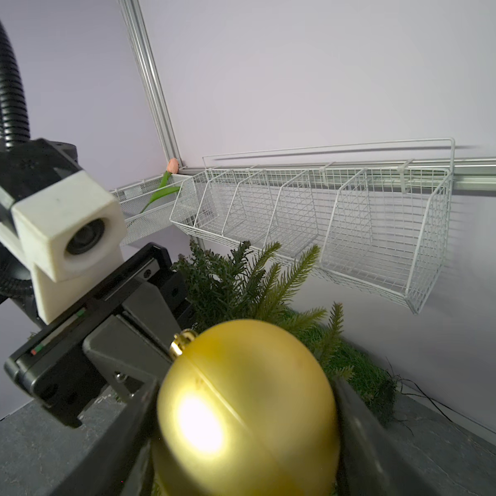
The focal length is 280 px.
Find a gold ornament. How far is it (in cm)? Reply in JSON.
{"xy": [245, 404], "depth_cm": 6.8}
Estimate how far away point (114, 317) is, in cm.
14.5
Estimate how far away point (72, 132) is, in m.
0.72
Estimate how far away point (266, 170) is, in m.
0.58
